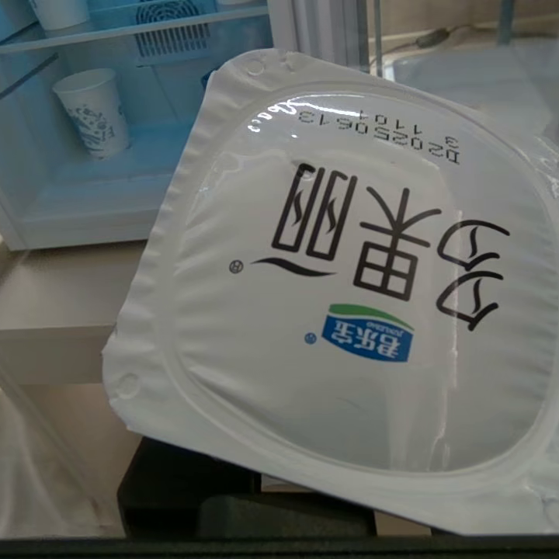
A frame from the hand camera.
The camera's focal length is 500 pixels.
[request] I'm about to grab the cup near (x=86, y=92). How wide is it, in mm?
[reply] approx. 60 mm
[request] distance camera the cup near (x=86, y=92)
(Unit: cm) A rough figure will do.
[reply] approx. 57 cm
